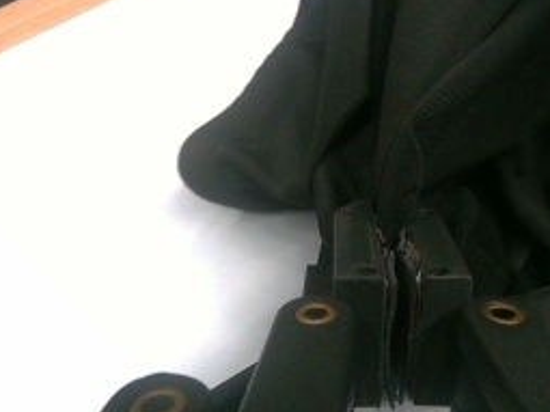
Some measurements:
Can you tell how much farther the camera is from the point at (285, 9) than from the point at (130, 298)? ~0.098 meters.
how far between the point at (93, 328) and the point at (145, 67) ~0.158 meters.
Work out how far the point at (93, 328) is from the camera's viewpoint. ~0.191 meters.
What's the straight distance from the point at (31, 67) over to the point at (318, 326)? ~0.298 meters.
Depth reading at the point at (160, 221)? ~0.215 meters.
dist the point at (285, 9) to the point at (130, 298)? ~0.197 meters.
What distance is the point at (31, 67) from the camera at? ~0.306 meters.
